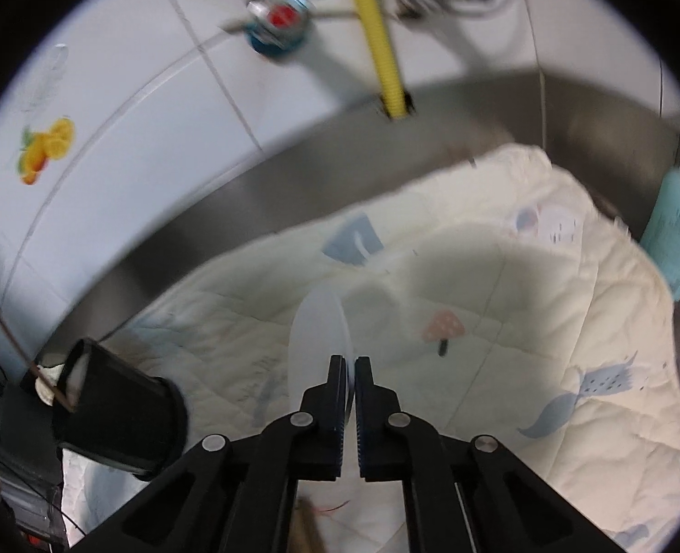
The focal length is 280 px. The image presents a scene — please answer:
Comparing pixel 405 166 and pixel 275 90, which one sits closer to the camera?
pixel 275 90

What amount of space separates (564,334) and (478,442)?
0.125 meters

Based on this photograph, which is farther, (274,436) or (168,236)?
(168,236)

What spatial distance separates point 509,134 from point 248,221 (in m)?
0.279

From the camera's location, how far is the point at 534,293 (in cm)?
15.9

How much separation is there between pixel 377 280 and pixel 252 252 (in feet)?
0.370

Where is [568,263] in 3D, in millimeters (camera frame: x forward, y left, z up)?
(153, -165, 12)

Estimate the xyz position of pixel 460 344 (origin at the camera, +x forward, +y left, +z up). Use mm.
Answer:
(165, -78, -43)

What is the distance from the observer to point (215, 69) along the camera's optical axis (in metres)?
0.162

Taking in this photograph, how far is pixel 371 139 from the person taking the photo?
0.215 m

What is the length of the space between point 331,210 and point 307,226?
0.089 feet

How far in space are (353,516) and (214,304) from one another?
0.718 feet

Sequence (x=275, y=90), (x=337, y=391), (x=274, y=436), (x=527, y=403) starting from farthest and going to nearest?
(x=275, y=90) > (x=527, y=403) > (x=337, y=391) > (x=274, y=436)

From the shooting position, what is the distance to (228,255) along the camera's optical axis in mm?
246

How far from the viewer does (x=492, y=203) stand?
0.704 feet

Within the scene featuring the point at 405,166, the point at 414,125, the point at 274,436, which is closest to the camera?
the point at 274,436

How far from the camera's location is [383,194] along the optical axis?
9.94 inches

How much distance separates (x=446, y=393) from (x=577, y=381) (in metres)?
0.087

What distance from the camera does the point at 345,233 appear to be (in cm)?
22.7

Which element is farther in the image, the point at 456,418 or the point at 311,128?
the point at 311,128

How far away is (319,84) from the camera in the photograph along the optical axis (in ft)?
0.637

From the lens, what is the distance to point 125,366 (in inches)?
7.18

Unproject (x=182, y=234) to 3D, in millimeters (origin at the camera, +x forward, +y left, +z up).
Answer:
(224, 141, 39)
